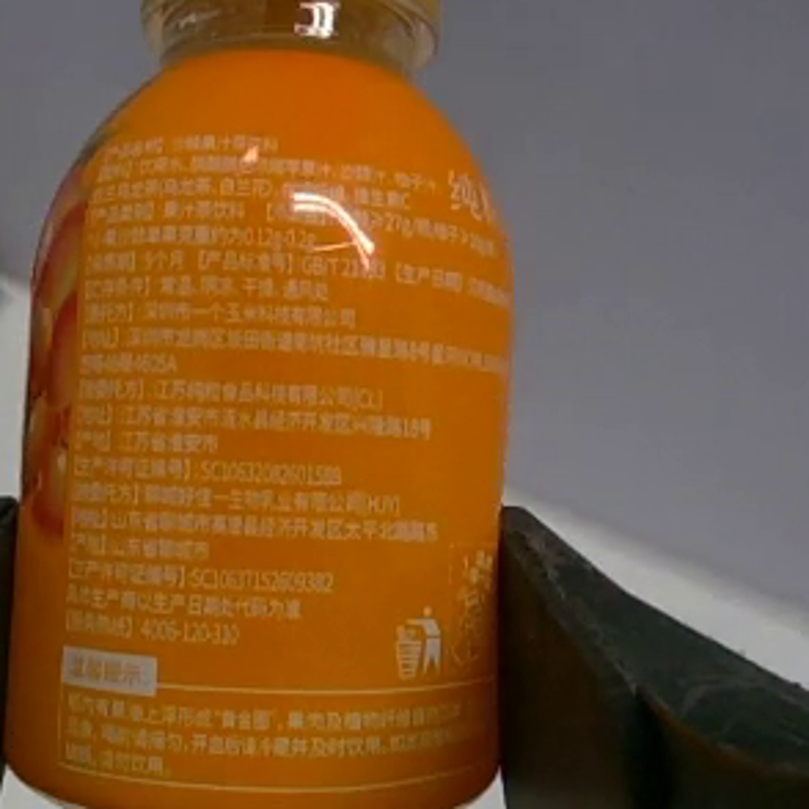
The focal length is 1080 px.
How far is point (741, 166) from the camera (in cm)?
40.3
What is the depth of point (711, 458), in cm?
52.8
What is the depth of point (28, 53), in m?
0.473
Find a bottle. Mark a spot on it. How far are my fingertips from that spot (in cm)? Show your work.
Where the fingertips would meet: at (256, 528), depth ≈ 14.9 cm
Bottle: at (271, 326), depth ≈ 10.8 cm
Forward = object depth - fingertip depth = 10.8 - 14.9 = -4.1 cm
Right of the fingertips ≈ 0.3 cm
Down from the fingertips ≈ -2.5 cm
Straight-line distance = sqrt(forward^2 + right^2 + down^2) = sqrt((-4.1)^2 + 0.3^2 + (-2.5)^2) = 4.8 cm
